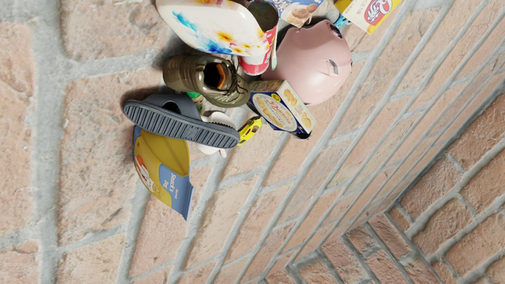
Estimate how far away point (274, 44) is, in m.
0.983
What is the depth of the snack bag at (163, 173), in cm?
106.7
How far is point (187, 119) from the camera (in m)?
0.979
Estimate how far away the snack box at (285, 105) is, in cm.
113.3
